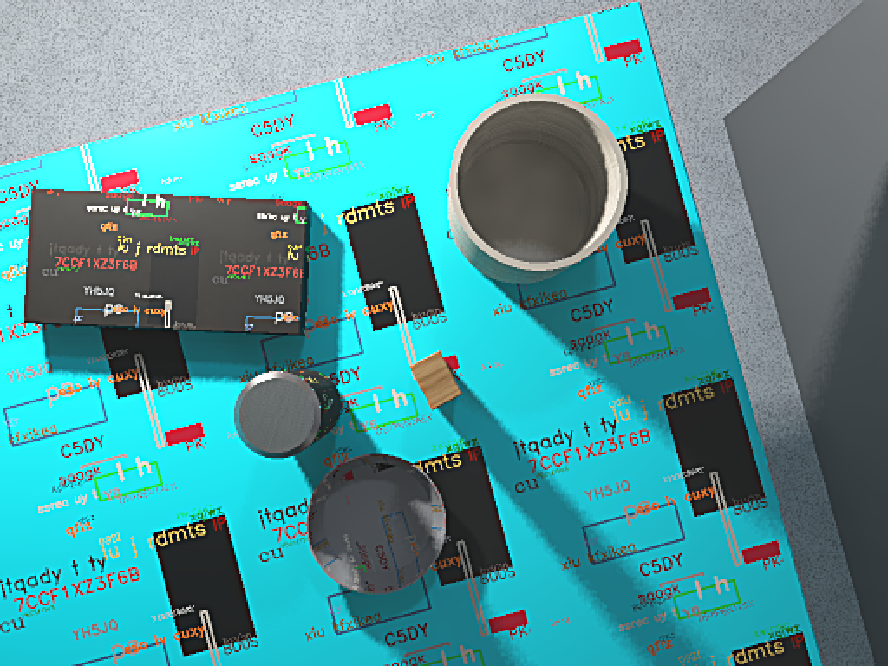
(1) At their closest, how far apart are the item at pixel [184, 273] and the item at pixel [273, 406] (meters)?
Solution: ~0.025 m.
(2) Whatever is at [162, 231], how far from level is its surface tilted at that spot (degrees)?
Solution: ~0°.
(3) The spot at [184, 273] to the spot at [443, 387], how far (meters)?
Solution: ~0.221 m.
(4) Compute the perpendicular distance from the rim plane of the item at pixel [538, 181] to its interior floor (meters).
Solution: ~0.107 m.
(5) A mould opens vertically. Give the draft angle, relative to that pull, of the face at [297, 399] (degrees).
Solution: ~89°.
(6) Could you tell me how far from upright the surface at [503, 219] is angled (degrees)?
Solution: ~90°.
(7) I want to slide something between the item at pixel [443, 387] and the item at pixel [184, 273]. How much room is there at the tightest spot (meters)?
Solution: ~0.084 m.
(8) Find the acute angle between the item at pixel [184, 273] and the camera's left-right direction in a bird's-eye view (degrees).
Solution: ~3°.
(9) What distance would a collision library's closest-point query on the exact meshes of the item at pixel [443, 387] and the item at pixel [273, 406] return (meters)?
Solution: ~0.058 m.
